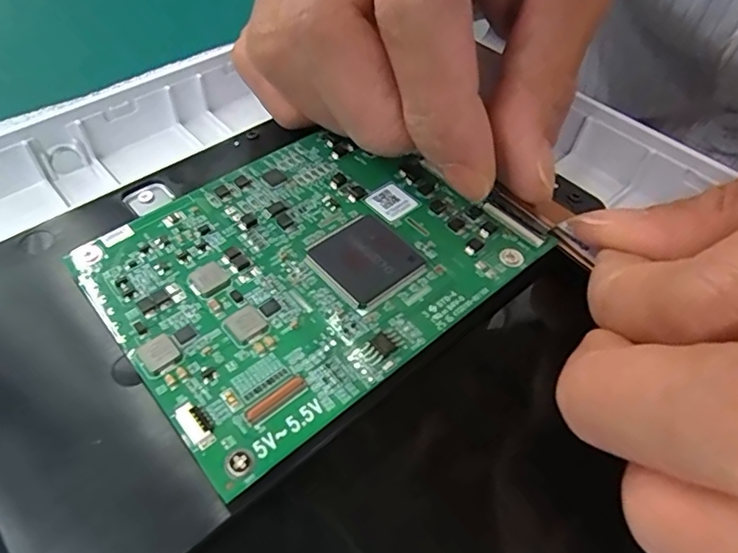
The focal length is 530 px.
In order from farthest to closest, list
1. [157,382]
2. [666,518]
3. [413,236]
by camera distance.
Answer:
[413,236]
[157,382]
[666,518]

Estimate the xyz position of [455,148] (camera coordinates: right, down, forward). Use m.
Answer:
(0.018, -0.028, 0.117)

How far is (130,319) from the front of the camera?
0.11m

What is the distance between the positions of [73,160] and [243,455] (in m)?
0.11

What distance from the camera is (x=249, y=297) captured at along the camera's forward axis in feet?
0.37

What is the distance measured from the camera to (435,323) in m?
0.11

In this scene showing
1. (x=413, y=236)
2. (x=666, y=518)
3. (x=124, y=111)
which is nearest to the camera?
(x=666, y=518)

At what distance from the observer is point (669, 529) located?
7.7 cm

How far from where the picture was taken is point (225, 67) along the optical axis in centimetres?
16.6

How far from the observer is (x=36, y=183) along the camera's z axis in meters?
0.14

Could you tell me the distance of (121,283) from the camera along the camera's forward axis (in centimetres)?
11.2

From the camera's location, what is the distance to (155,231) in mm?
123

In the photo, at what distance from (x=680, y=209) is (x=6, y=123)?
0.635 feet

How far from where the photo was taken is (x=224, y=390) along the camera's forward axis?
0.10 meters

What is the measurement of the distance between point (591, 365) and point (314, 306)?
5.4cm

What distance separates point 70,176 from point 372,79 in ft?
0.31

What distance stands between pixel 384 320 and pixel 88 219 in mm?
82

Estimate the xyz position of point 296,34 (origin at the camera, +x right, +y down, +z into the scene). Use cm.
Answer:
(-1.6, -5.2, 11.2)

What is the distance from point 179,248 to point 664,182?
5.09 inches

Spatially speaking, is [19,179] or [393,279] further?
[19,179]

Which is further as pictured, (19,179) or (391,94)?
(19,179)

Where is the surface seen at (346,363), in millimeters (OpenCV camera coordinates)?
(-5, 17, 106)

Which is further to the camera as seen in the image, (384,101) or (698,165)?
(698,165)
